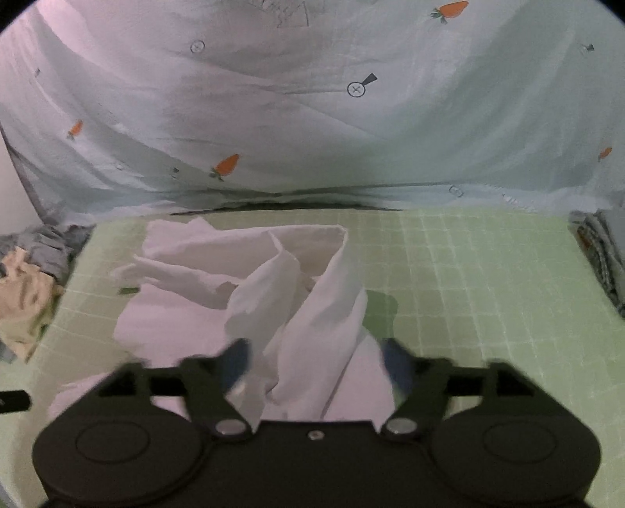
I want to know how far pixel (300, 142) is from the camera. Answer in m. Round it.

Looks like 0.48 metres.

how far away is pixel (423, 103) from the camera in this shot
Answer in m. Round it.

I'd say 0.40 metres.

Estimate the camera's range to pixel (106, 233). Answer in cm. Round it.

I'd say 61 centimetres.

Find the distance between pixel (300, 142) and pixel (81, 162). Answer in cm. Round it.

They're about 60 centimetres apart.

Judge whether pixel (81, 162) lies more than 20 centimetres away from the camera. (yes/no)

yes

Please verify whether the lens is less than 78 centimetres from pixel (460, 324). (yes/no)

yes

